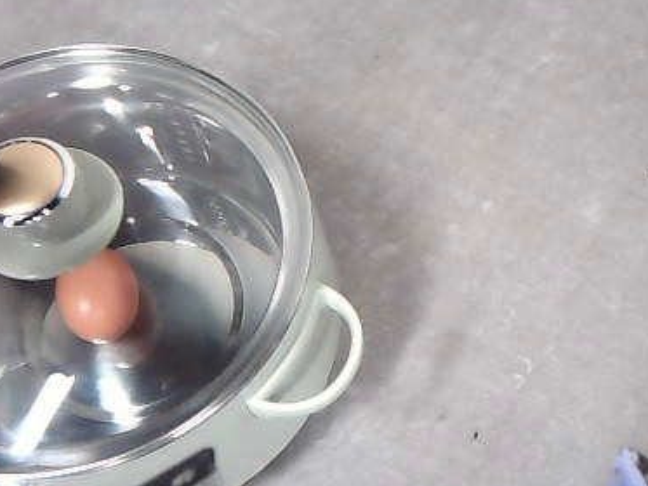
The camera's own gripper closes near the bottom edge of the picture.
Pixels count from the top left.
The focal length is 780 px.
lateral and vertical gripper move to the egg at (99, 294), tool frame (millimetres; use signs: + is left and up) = (173, -70)
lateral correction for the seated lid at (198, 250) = left
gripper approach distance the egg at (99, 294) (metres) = 0.287
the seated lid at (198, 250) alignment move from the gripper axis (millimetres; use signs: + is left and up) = (143, -72)
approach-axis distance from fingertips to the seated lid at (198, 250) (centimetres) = 37.5
